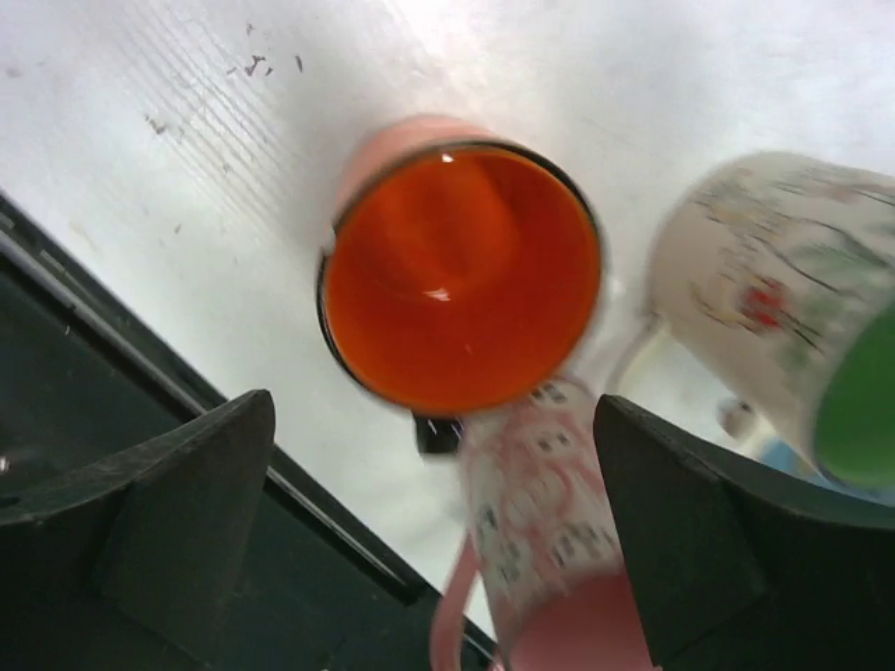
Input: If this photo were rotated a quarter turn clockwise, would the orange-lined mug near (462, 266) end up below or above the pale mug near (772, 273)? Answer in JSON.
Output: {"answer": "above"}
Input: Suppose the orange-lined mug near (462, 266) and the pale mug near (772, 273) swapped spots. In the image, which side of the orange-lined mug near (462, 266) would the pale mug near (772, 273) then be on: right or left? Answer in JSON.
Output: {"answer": "left"}
